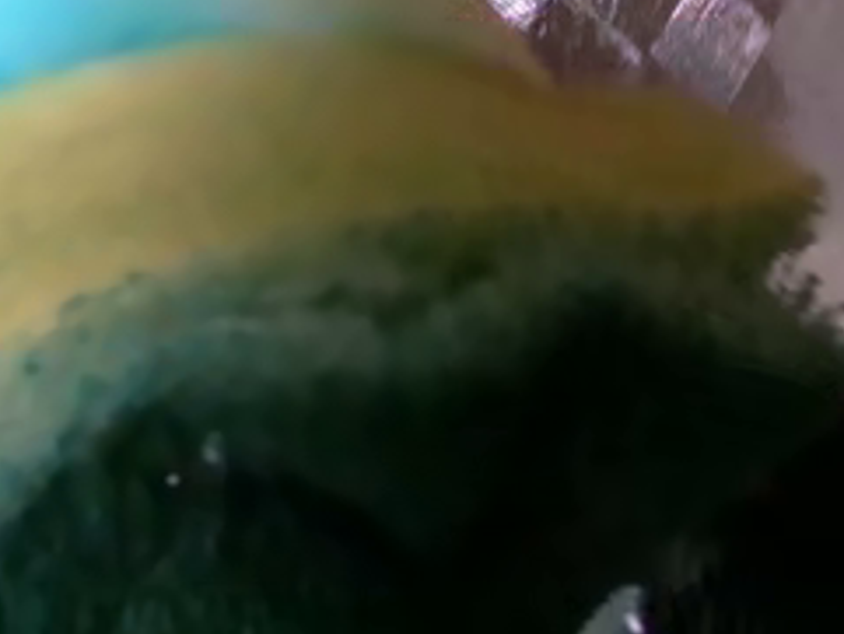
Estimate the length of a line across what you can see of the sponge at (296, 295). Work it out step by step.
Real size ≈ 4.6 cm
Opposite edges: (211, 47), (409, 624)
Apparent size = √((409 − 211)² + (624 − 47)²) = 610 px
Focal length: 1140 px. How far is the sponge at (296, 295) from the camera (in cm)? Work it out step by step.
Distance from the camera = focal length × real size / apparent size = 1140 × 4.6 / 610 = 8.6 cm
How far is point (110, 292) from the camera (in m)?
0.082
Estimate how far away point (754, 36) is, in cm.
11.9
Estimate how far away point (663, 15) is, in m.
0.112
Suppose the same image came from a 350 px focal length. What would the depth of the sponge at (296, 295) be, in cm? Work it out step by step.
Distance from the camera = focal length × real size / apparent size = 350 × 4.6 / 610 = 2.6 cm
